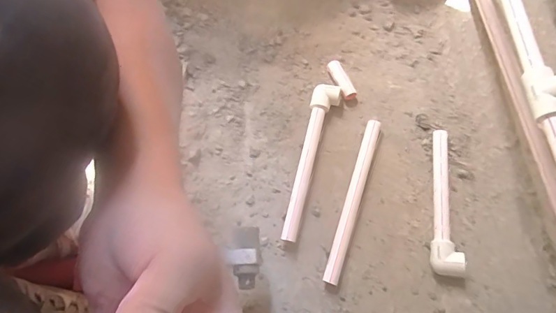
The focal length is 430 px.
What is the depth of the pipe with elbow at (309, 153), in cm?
61.7
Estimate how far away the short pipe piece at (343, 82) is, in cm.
66.8
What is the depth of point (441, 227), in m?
0.566
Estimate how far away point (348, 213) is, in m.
0.589
